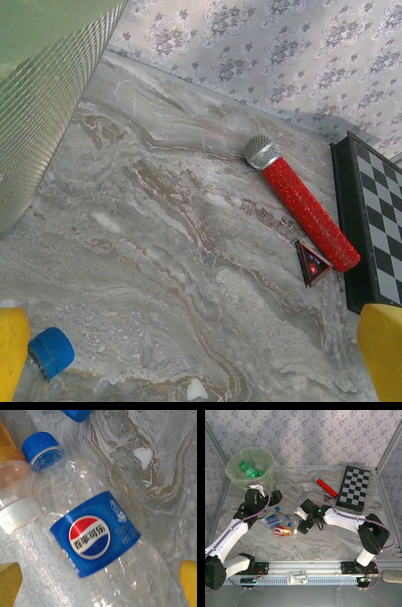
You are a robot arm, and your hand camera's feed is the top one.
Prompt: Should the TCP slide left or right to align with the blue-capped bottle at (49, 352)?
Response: Left.

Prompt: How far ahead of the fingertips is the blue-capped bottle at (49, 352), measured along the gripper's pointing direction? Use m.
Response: Around 0.083 m.

